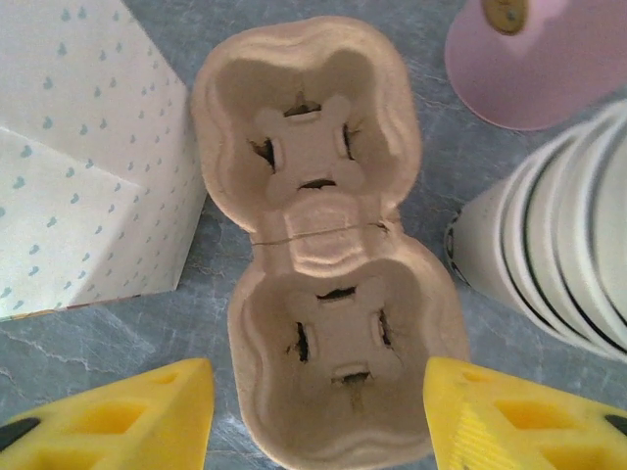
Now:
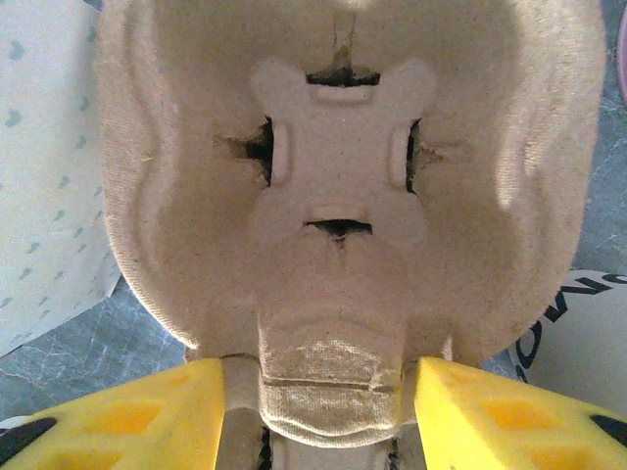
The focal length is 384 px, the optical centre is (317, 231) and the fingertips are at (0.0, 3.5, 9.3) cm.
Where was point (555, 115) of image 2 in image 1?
[393, 91]
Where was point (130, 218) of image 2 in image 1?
[215, 173]
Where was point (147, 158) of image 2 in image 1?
[221, 144]
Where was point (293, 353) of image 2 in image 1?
[304, 219]
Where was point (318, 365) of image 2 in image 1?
[318, 222]
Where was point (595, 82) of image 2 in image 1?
[402, 75]
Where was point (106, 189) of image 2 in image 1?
[203, 161]
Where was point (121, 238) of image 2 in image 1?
[212, 182]
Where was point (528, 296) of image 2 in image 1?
[406, 167]
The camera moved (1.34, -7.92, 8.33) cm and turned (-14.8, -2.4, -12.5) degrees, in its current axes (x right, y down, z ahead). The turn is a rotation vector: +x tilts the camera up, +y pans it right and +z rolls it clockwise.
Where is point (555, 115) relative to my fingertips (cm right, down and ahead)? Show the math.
In image 1: (393, 91)
Lens distortion: small
With the camera's turn undone = (393, 91) rotated by (14.8, 2.4, 12.5) degrees = (466, -12)
Disparity in y = -12 - 115 = -127 px
Pixels from centre = -12 - 231 = -243 px
Depth = (focal length × move down - pixels from centre × move ahead) / disparity = (384 × (-7.92) - (-243) × 8.33) / (-127) = (-3041.28 - (-2024.19)) / (-127) = -1017.09 / (-127) = 8.0 cm
Right of the camera = (x - centre x) × depth / focal length = (555 - 317) × 8.0 / 384 = 5.0 cm
Down from the camera = (y - centre y) × depth / focal length = (115 - 231) × 8.0 / 384 = -2.4 cm
From the fingertips = (right, down, depth) - fingertips = (5.0, -2.4, 8.0) - (0.0, 3.5, 9.3) = (5.0, -5.9, -1.3) cm
Between the fingers? no
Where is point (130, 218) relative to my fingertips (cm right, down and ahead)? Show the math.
In image 1: (215, 173)
Lens distortion: small
With the camera's turn undone = (215, 173) rotated by (14.8, 2.4, 12.5) degrees = (252, 46)
Disparity in y = 46 - 218 = -172 px
Pixels from centre = 46 - 231 = -185 px
Depth = (focal length × move down - pixels from centre × move ahead) / disparity = (384 × (-7.92) - (-185) × 8.33) / (-172) = (-3041.28 - (-1541.05)) / (-172) = -1500.23 / (-172) = 8.7 cm
Right of the camera = (x - centre x) × depth / focal length = (130 - 317) × 8.7 / 384 = -4.2 cm
Down from the camera = (y - centre y) × depth / focal length = (218 - 231) × 8.7 / 384 = -0.3 cm
From the fingertips = (right, down, depth) - fingertips = (-4.2, -0.3, 8.7) - (0.0, 3.5, 9.3) = (-4.2, -3.8, -0.6) cm
Between the fingers? no
